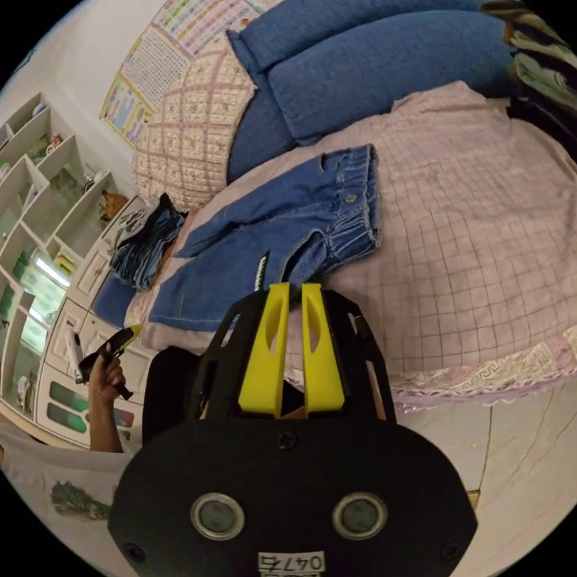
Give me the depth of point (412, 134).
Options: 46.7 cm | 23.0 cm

46.7 cm

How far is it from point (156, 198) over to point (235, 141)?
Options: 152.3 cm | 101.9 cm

101.9 cm

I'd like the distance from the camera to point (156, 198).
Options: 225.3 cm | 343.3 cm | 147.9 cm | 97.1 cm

147.9 cm

